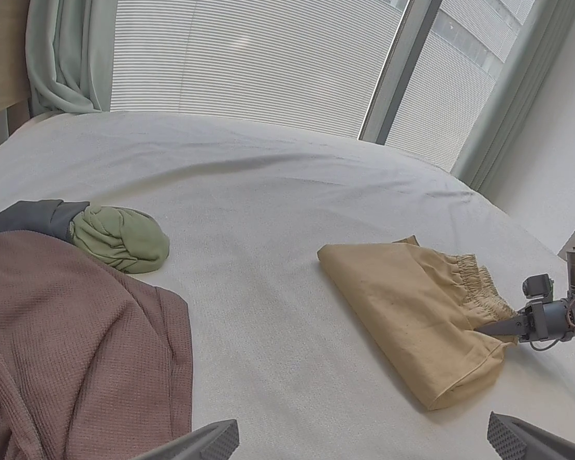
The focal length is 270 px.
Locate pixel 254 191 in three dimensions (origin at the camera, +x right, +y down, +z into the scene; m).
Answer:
(-0.065, -0.073, 0.534)

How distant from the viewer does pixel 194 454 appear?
6.2cm

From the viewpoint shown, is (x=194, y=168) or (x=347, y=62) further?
(x=347, y=62)

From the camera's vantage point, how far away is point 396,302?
27.4 centimetres

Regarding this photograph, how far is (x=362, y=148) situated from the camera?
1.18m

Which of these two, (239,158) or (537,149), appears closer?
(239,158)

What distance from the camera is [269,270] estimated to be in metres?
0.35

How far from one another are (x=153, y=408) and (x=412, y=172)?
1.14m

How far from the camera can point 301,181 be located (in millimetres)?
629

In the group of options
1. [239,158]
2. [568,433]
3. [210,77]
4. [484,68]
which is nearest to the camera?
[568,433]

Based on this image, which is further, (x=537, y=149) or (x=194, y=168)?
(x=537, y=149)

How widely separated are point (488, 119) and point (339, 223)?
1670mm

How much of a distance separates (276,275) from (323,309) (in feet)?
0.25

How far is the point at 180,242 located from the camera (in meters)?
0.37

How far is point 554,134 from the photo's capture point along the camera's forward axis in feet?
4.17

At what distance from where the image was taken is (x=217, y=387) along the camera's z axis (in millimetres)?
209

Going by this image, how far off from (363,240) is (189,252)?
0.28 metres

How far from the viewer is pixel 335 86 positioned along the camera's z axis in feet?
4.38

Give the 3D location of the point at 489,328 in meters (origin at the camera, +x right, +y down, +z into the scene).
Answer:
(0.256, 0.120, 0.263)

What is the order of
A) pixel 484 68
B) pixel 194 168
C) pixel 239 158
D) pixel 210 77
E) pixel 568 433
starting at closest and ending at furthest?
pixel 568 433
pixel 194 168
pixel 239 158
pixel 210 77
pixel 484 68

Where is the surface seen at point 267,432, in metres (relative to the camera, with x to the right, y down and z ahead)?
(-0.024, 0.158, 0.178)

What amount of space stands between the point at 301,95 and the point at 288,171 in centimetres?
83.9

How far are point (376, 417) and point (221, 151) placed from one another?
2.255ft
